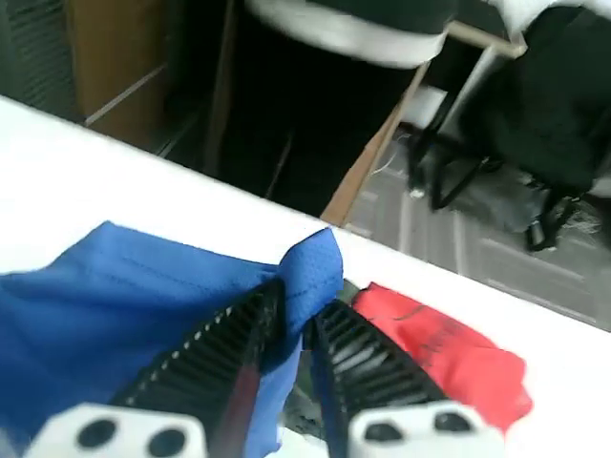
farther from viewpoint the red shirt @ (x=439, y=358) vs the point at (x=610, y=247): The point at (x=610, y=247).
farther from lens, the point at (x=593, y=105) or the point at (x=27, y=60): The point at (x=593, y=105).
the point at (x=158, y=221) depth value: 0.5 metres.
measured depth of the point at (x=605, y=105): 1.7 metres.
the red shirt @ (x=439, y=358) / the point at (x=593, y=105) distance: 1.8 metres.
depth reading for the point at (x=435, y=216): 1.8 metres.
